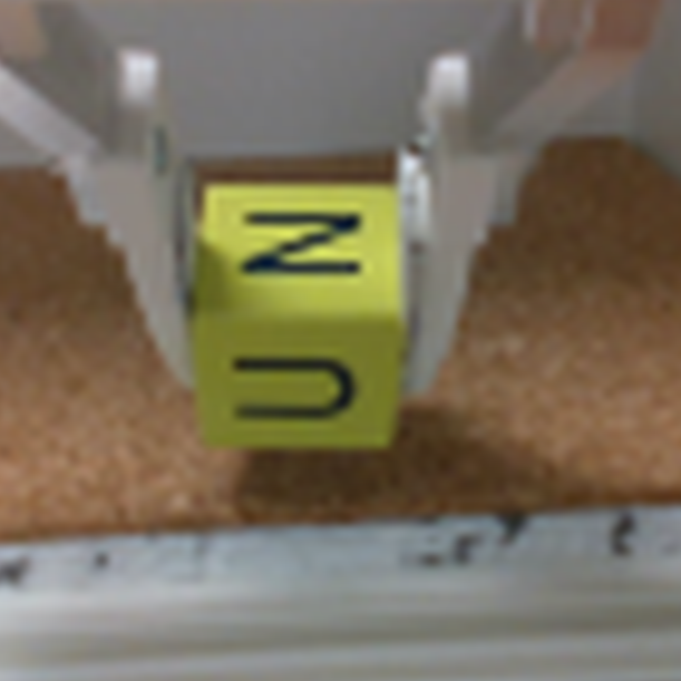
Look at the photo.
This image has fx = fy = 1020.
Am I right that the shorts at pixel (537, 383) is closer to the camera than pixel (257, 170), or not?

I can't spot any shorts.

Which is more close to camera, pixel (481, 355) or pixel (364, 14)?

Pixel (481, 355)

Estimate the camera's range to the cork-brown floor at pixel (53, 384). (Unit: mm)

248 millimetres

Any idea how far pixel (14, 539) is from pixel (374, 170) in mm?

310 millimetres

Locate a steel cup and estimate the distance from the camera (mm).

I'd need a view that shows the steel cup, and this one doesn't.

